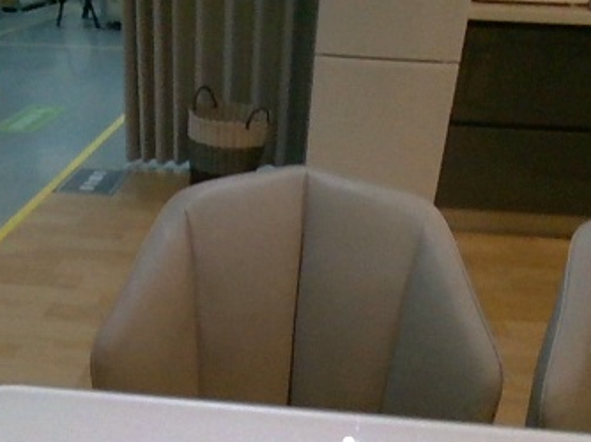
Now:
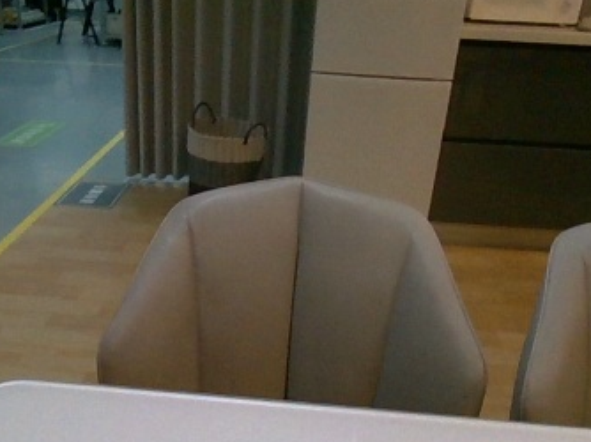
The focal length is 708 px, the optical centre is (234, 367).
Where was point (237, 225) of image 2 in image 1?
[238, 218]
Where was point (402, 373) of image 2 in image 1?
[412, 374]
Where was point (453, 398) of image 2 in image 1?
[466, 401]
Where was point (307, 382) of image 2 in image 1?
[311, 383]
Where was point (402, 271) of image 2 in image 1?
[412, 266]
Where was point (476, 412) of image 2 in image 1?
[491, 418]
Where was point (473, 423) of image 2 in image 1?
[488, 429]
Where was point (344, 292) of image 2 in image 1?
[350, 288]
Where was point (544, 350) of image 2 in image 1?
[562, 351]
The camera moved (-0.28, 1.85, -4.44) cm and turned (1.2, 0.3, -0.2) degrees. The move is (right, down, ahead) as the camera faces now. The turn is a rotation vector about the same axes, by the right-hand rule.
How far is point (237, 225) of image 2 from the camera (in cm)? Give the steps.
Same point in image 1: (238, 218)
Lens distortion: small
With the camera's turn undone = (238, 218) rotated by (-1.2, -0.3, 0.2) degrees = (235, 233)
Disparity in y = 233 − 225 = 8 px, too small to triangulate
Depth by eye ≈ 91.3 cm
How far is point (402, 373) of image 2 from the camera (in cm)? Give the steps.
Same point in image 1: (412, 374)
Lens distortion: small
With the camera's turn undone = (412, 374) rotated by (-1.2, -0.3, 0.2) degrees = (408, 389)
Disparity in y = 389 − 373 = 16 px
Pixels from centre = 389 − 367 = 22 px
Depth = (focal length × move down − pixels from centre × move ahead) / disparity = (708 × 1.85 − 22 × (-4.44)) / 16 = (1309.8 − (-97.68)) / 16 = 1407.48 / 16 = 88.0 cm
